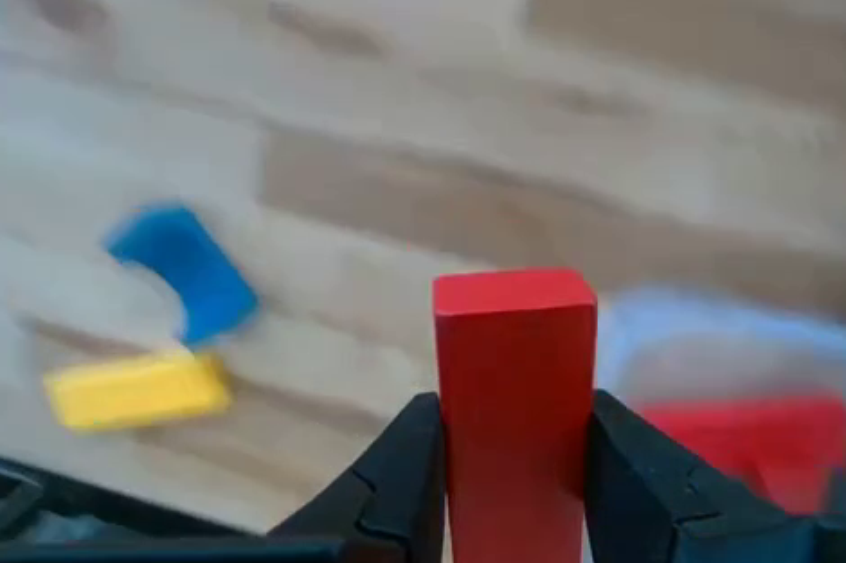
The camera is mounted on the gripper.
Trading the positions of the red bar block near column 513, row 315 and the yellow bar, which of them, the yellow bar or the red bar block near column 513, row 315, moves to the right? -> the yellow bar
To centre the yellow bar by trimming the frame, which side should I trim, right or left? -> right
When painting this scene from back to front, would the red bar block near column 513, row 315 be painted after the yellow bar? -> yes
Suppose a lens blur is added that grows stronger with distance from the camera. Which of the yellow bar or the red bar block near column 513, row 315 would be less blurred? -> the red bar block
